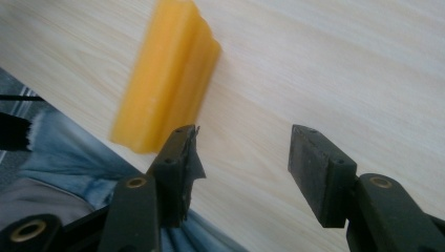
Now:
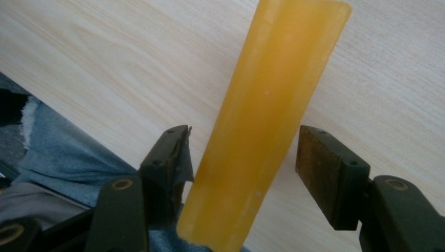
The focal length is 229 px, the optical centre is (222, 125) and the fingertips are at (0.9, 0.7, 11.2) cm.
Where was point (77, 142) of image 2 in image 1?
[69, 140]
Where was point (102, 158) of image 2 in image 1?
[87, 153]
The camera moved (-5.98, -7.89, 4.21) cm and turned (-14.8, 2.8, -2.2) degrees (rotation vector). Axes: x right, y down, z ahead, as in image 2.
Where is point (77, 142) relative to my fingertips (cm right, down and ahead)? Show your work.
Match in image 1: (69, 140)
Lens distortion: small
Corrected for the turn = (69, 140) rotated by (14.8, -2.8, 2.2) degrees = (50, 73)
Disparity in y = 73 − 142 = -69 px
Pixels from centre = 73 − 125 = -52 px
Depth = (focal length × move down − pixels from centre × move ahead) ÷ disparity = (229 × (-7.89) − (-52) × 4.21) ÷ (-69) = (-1806.81 − (-218.92)) ÷ (-69) = -1587.89 ÷ (-69) = 23.0 cm
Right of the camera = (x − centre x) × depth ÷ focal length = (77 − 222) × 23.0 ÷ 229 = -14.6 cm
Down from the camera = (y − centre y) × depth ÷ focal length = (142 − 125) × 23.0 ÷ 229 = 1.7 cm
Offset = (right, down, depth) − fingertips = (-14.6, 1.7, 23.0) − (0.9, 0.7, 11.2) = (-15.5, 1.0, 11.8) cm
Is that point where the fingertips would close? no
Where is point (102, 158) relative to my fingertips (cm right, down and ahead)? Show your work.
Match in image 1: (87, 153)
Lens distortion: small
Corrected for the turn = (87, 153) rotated by (14.8, -2.8, 2.2) degrees = (71, 88)
Disparity in y = 88 − 158 = -70 px
Pixels from centre = 88 − 125 = -37 px
Depth = (focal length × move down − pixels from centre × move ahead) ÷ disparity = (229 × (-7.89) − (-37) × 4.21) ÷ (-70) = (-1806.81 − (-155.77)) ÷ (-70) = -1651.04 ÷ (-70) = 23.6 cm
Right of the camera = (x − centre x) × depth ÷ focal length = (102 − 222) × 23.6 ÷ 229 = -12.4 cm
Down from the camera = (y − centre y) × depth ÷ focal length = (158 − 125) × 23.6 ÷ 229 = 3.4 cm
Offset = (right, down, depth) − fingertips = (-12.4, 3.4, 23.6) − (0.9, 0.7, 11.2) = (-13.3, 2.7, 12.4) cm
Is that point where the fingertips would close? no
